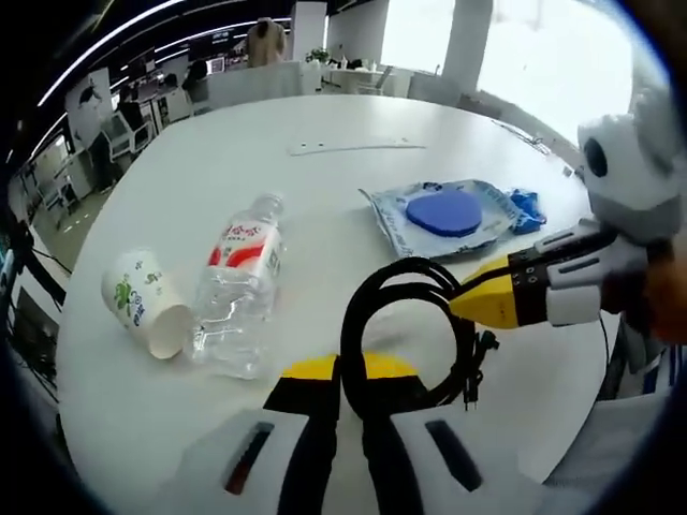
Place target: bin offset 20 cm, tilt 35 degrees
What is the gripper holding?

A coiled black cable.

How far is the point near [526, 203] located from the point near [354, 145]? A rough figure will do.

approx. 0.35 meters

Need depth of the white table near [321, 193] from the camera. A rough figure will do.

approx. 0.29 meters

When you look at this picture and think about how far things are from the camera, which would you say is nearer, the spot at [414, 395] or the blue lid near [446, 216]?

the spot at [414, 395]

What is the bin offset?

The bin offset is 20 cm.

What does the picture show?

A robot's grippers handle a coiled black cable over a round white table with a plastic bottle, a paper cup and a pack of wipes, in an office.

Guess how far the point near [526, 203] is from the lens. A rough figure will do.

approx. 0.31 meters

